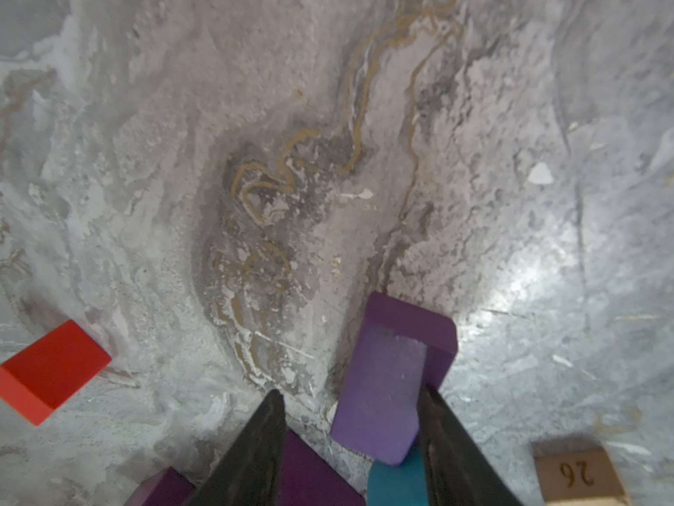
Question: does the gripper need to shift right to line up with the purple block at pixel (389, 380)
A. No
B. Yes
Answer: B.

